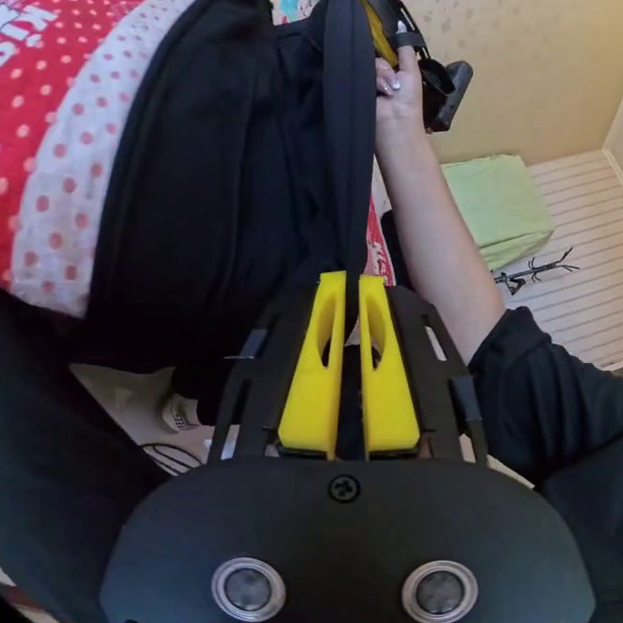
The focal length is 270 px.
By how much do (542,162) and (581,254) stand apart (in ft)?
3.653

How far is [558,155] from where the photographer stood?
64.42 inches

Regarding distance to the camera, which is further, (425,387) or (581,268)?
(581,268)

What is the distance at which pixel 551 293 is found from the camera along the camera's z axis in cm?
173.2

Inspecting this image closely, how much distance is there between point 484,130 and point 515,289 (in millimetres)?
1482

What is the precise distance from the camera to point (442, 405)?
0.066m

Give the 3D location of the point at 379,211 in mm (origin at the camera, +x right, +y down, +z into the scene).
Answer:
(204, -307, 758)

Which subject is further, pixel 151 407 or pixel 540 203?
pixel 540 203

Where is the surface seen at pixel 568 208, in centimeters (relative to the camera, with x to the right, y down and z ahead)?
(246.4, -94.7, 163.2)

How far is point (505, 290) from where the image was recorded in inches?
77.57

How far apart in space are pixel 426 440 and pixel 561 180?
3224 millimetres

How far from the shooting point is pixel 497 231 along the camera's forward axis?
185.7 centimetres

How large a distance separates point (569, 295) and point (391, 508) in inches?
108.60

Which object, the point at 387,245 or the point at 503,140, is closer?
the point at 387,245

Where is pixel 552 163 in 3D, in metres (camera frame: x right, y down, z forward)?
(2.478, -1.512, 1.710)

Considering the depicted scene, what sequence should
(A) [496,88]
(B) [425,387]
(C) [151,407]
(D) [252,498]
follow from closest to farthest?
(D) [252,498]
(B) [425,387]
(C) [151,407]
(A) [496,88]

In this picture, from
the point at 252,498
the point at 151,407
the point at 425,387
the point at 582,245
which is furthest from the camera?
the point at 582,245

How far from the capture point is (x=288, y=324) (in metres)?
0.095

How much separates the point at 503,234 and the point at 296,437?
2.509 m

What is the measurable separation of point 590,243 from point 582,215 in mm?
307

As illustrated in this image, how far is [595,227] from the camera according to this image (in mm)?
1462

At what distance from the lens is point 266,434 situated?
66 mm

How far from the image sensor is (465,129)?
1633 millimetres
